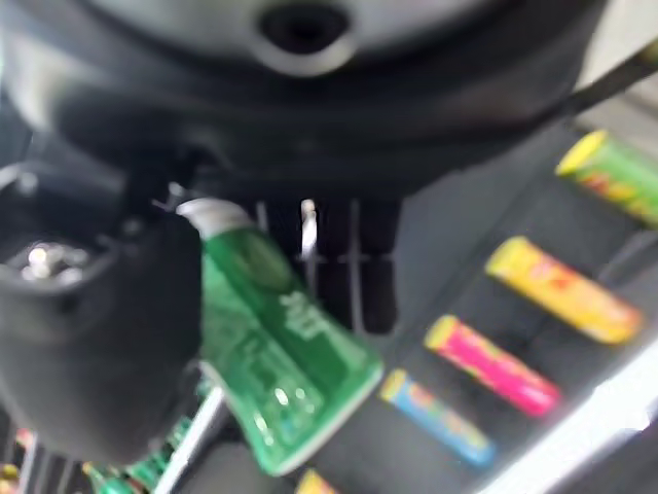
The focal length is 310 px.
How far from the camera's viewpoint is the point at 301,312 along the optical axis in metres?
0.10

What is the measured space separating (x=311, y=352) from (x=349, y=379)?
1.3 centimetres

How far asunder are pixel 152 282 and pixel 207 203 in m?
0.04

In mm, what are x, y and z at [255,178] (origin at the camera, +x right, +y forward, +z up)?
(-16, 71, 18)

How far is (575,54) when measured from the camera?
48 millimetres

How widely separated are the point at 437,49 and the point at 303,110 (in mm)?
22

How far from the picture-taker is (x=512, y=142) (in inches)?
2.46

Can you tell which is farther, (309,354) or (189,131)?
(309,354)

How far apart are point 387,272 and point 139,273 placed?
8.7cm

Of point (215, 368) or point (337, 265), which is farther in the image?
point (337, 265)

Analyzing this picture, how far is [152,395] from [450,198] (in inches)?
29.20

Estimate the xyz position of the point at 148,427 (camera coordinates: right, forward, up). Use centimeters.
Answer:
(-4.4, 7.7, -4.2)

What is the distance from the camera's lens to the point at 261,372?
0.293 ft

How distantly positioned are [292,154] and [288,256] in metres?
0.06

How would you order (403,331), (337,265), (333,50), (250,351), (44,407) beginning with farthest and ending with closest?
1. (403,331)
2. (337,265)
3. (250,351)
4. (44,407)
5. (333,50)

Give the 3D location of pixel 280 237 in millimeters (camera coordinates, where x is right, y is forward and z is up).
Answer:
(-18, 118, 8)

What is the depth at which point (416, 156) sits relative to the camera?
62 mm

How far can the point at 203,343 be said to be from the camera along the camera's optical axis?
9.0cm

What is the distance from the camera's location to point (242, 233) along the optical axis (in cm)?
10.3

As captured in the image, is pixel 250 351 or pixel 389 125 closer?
pixel 389 125

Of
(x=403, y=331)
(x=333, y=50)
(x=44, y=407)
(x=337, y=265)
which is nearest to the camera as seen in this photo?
(x=333, y=50)

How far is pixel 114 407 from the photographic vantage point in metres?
0.07

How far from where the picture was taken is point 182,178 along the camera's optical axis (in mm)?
69
